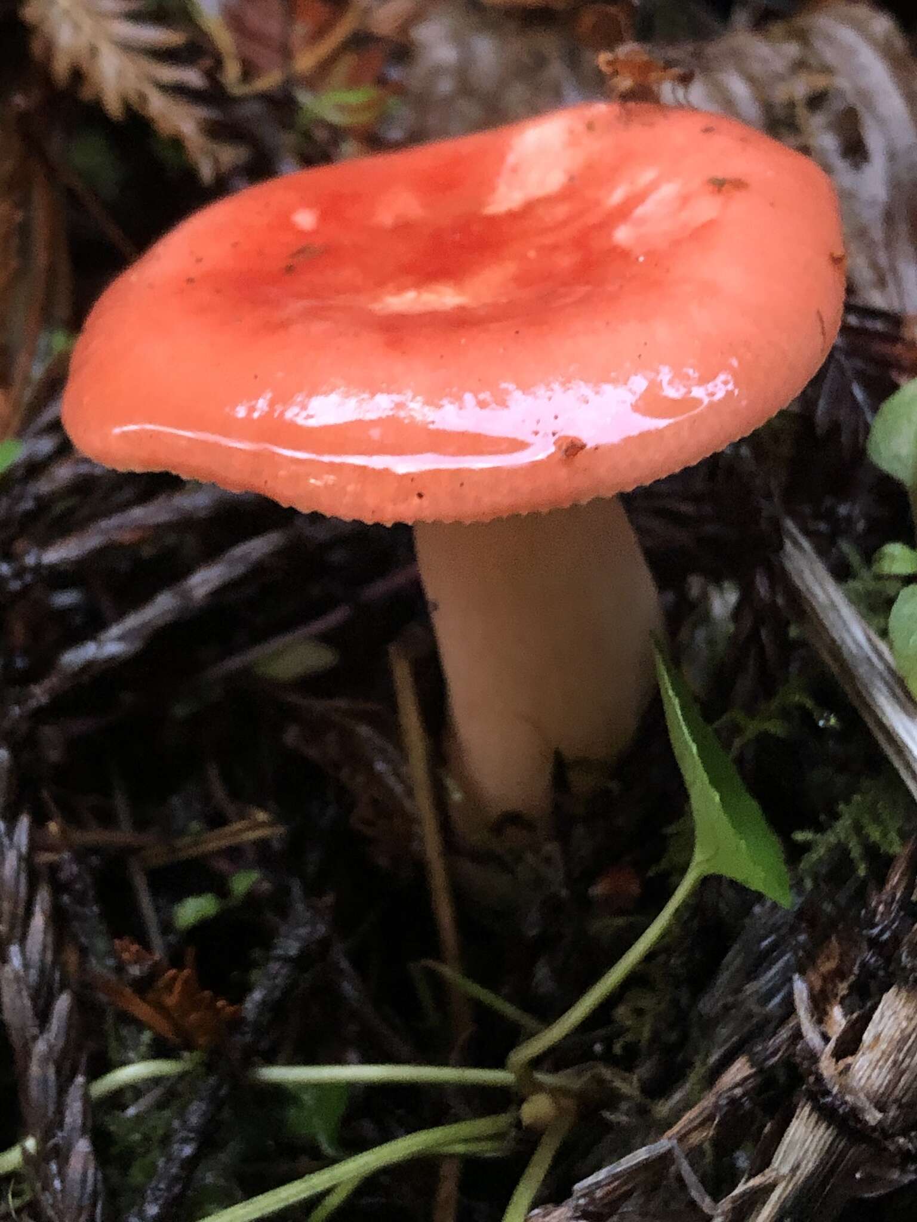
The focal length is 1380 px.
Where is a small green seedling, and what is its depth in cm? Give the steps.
Position in the image: (716, 852)
Endpoints: (525, 1086), (730, 760)
Apparent size = sqrt((730 - 525)^2 + (1086 - 760)^2) = 385 px
Physical size: about 2.7 cm
Depth = focal length * physical size / apparent size = 1380 * 2.7 / 385 = 9.7 cm
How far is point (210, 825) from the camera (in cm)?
14.1
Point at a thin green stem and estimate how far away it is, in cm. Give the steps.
Position in the image: (383, 1077)
Endpoints: (253, 1074), (513, 1077)
Apparent size = sqrt((513 - 253)^2 + (1077 - 1074)^2) = 260 px
Physical size: about 2.0 cm
Depth = focal length * physical size / apparent size = 1380 * 2.0 / 260 = 10.6 cm
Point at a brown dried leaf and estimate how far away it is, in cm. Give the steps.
Position in the image: (170, 1001)
Endpoints: (95, 975), (226, 1033)
Apparent size = sqrt((226 - 95)^2 + (1033 - 975)^2) = 143 px
Physical size: about 1.1 cm
Depth = focal length * physical size / apparent size = 1380 * 1.1 / 143 = 10.6 cm
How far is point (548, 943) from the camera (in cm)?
12.4
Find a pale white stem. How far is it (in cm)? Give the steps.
Position in the image: (537, 648)
Endpoints: (483, 833), (559, 511)
Apparent size = sqrt((559 - 483)^2 + (833 - 511)^2) = 331 px
Physical size: about 3.0 cm
Depth = focal length * physical size / apparent size = 1380 * 3.0 / 331 = 12.5 cm
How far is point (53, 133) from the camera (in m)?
0.171
